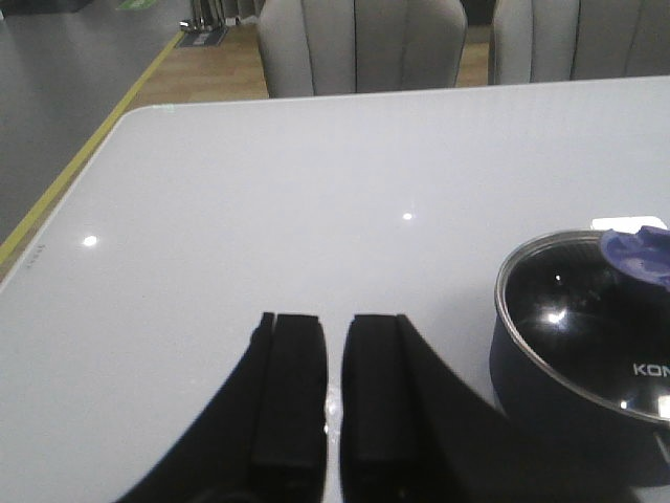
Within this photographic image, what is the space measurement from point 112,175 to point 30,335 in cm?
27.2

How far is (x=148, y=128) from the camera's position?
2.580ft

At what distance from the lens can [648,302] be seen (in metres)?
0.306

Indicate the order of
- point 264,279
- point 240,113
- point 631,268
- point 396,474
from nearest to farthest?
point 396,474
point 631,268
point 264,279
point 240,113

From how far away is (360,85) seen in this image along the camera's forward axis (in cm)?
134.1

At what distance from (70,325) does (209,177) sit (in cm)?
26.1

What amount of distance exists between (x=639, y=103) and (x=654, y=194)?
260mm

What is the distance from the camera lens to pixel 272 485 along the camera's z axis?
0.250 ft

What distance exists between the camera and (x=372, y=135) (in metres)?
0.744

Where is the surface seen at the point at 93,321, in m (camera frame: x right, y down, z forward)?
(-0.224, 0.086, 0.478)

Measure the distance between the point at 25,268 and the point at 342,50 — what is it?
957 millimetres

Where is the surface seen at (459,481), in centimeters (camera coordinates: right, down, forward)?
(1.6, 3.2, 6.6)

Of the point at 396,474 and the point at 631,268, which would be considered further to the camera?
the point at 631,268

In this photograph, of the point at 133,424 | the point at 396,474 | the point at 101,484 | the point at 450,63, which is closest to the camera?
the point at 396,474

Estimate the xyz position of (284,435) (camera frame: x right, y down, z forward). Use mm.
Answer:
(-8, 32, 81)

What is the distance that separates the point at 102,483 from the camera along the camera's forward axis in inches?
14.02

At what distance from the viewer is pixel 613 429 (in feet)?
0.946

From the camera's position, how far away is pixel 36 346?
18.00 inches

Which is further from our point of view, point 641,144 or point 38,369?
point 641,144

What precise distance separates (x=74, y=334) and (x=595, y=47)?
1.284 m

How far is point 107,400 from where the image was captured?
409 millimetres

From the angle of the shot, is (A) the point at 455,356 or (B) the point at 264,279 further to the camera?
(B) the point at 264,279

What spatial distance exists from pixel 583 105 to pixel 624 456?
2.036 ft
